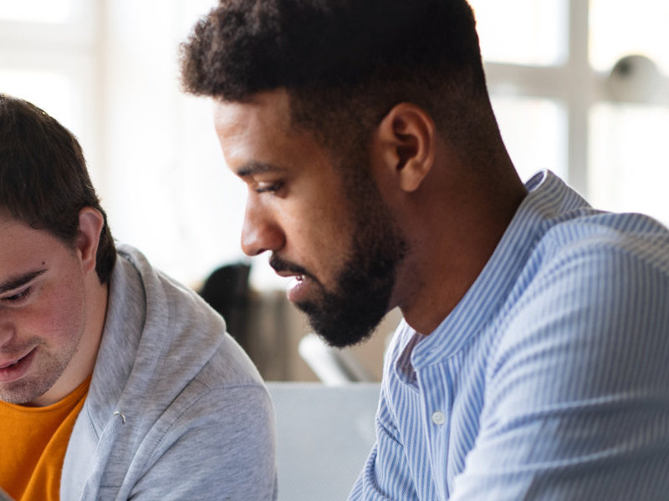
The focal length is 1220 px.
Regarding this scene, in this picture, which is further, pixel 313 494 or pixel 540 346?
pixel 313 494

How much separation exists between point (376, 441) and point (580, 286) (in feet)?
1.56

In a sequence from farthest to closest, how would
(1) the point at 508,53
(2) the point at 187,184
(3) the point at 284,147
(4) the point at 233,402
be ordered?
(1) the point at 508,53, (2) the point at 187,184, (4) the point at 233,402, (3) the point at 284,147

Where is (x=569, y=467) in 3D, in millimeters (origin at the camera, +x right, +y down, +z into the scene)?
(126, 117, 672)

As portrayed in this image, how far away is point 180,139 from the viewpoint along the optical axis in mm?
3623

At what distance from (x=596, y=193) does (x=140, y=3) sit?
1.90 metres

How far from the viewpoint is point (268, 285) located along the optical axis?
370 cm

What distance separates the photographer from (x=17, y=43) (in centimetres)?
375

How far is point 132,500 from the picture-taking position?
1.21 m

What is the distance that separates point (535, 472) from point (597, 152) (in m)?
4.08

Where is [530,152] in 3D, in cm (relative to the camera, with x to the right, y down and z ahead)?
(69, -35, 441)

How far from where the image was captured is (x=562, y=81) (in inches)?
175

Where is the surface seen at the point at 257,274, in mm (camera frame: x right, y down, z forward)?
(-239, 74, 3799)

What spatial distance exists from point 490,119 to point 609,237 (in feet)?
0.56

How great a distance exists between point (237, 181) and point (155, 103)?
1.23 ft

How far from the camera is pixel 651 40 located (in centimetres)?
487

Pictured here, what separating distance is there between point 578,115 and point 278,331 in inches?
57.2

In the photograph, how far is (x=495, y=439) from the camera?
708 mm

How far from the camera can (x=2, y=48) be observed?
3715 mm

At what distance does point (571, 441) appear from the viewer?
2.22 feet

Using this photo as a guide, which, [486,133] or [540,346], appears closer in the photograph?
[540,346]

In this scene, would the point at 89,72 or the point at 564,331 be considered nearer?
the point at 564,331

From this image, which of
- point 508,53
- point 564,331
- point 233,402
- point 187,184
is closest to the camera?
point 564,331
